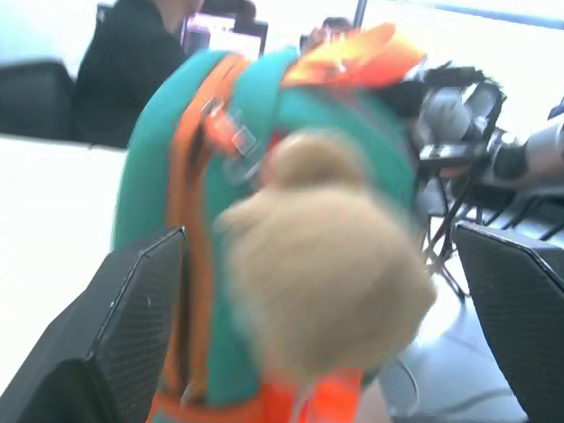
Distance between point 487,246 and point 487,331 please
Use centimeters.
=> 2.0 centimeters.
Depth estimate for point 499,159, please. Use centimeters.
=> 39.4 centimeters.
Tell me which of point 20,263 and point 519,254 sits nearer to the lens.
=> Point 519,254.
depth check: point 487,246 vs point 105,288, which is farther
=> Point 487,246.
